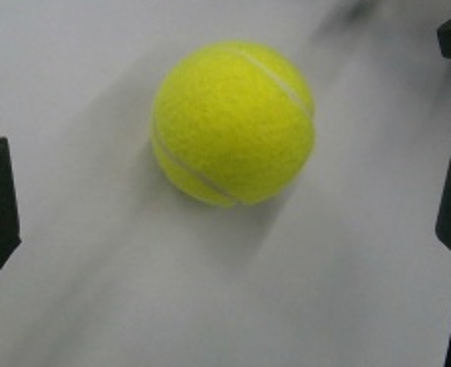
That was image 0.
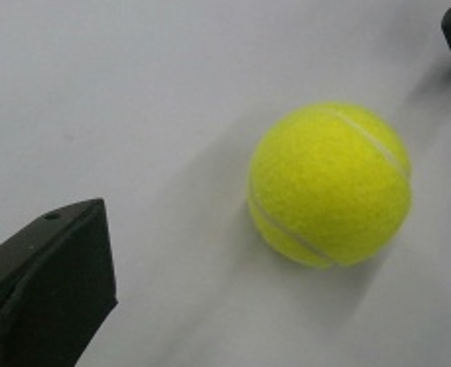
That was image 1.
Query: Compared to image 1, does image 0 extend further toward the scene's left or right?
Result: Right
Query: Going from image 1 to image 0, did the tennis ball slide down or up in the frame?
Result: Up
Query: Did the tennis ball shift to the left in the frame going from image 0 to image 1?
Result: No
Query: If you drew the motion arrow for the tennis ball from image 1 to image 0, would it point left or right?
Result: Left
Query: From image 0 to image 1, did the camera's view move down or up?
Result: Up
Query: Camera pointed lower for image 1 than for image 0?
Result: No
